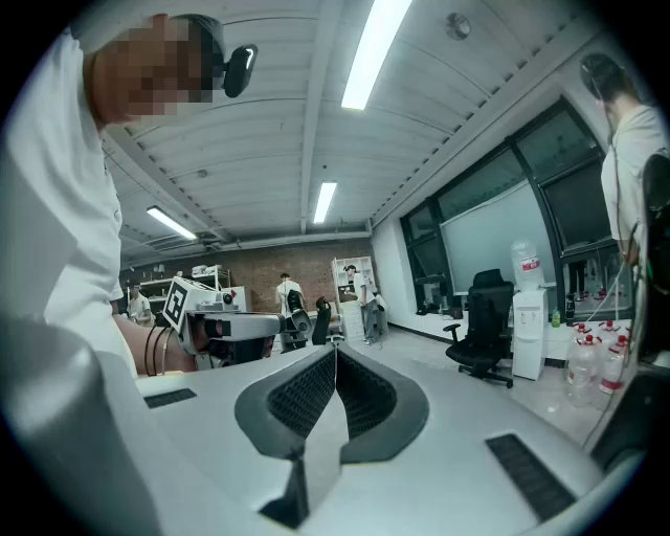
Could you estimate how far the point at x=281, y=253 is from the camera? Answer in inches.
151.8 in
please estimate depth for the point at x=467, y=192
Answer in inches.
75.7 in
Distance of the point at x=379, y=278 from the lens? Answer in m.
4.215 m
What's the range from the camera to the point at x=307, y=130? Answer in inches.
47.6 in
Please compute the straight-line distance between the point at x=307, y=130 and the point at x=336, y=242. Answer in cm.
307.9 cm
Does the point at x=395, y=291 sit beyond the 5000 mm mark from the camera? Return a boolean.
false
